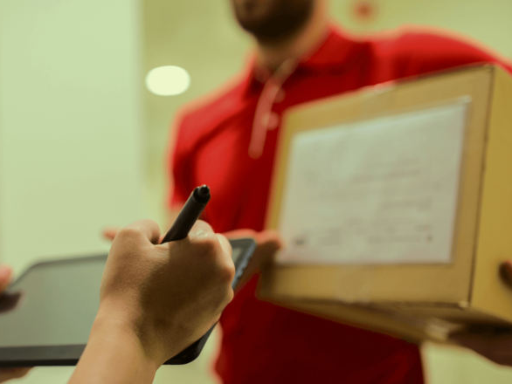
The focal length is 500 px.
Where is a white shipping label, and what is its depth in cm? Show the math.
Location: (376, 189)
Edges: (281, 233), (463, 147)
Size in pixels = √((463 - 281)² + (233 - 147)²) = 201 px
True size ≈ 21.0 cm
Depth = focal length · true size / size in pixels = 500 · 21.0 / 201 = 52.2 cm
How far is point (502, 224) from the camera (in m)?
0.47
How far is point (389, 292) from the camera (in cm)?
49.4
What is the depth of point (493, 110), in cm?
46.2
